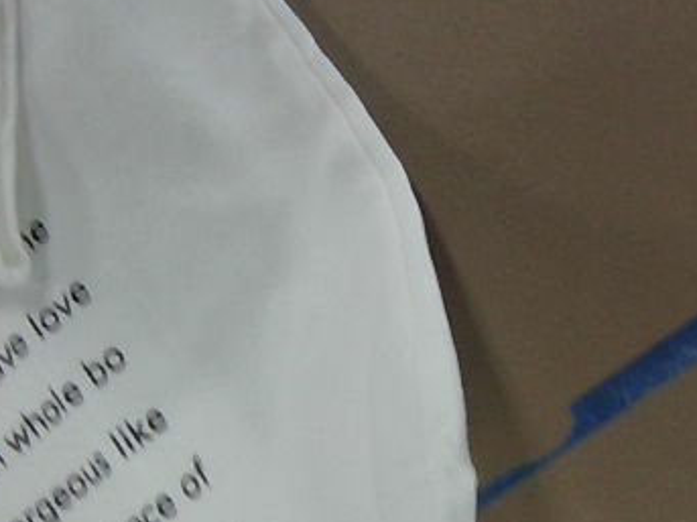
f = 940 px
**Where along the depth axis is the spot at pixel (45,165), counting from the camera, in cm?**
Looks like 29 centimetres.

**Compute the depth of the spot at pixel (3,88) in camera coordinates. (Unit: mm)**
295 millimetres.

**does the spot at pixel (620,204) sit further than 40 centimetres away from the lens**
no

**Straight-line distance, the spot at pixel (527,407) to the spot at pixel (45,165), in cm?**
Looks like 16 centimetres.

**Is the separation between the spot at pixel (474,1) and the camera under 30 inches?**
yes

